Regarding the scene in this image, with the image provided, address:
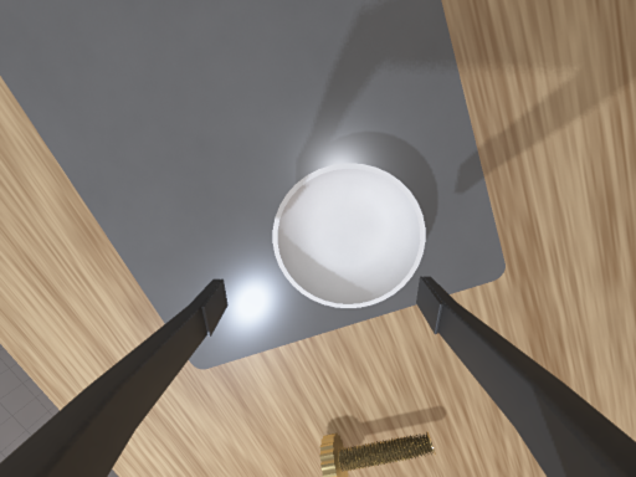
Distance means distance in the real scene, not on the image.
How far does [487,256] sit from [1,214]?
0.365 metres

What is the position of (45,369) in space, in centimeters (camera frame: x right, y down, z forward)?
(-26.0, 12.5, 24.1)

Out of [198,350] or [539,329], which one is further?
[198,350]

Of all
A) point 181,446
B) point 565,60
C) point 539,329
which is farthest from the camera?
point 181,446

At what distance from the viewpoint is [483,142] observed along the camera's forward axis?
0.155 meters

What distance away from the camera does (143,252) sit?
0.196 meters

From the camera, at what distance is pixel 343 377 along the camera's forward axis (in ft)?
0.709

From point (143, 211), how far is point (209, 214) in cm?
5.0

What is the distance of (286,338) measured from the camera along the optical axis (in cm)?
20.9

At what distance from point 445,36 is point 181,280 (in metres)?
0.238

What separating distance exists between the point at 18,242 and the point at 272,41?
0.250m

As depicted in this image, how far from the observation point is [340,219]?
0.563 feet

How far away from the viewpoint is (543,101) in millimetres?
146

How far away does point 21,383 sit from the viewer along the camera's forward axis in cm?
35.7

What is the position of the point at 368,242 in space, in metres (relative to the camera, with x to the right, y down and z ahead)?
(0.035, 0.003, 0.175)

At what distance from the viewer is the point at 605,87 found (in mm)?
142

